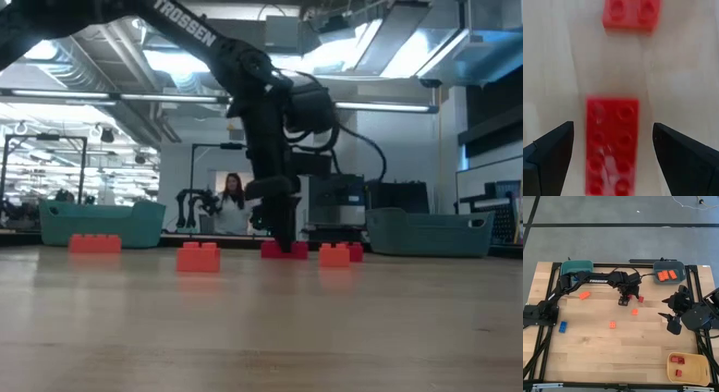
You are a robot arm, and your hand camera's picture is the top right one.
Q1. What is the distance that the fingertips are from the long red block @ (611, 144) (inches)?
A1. 0.5 in.

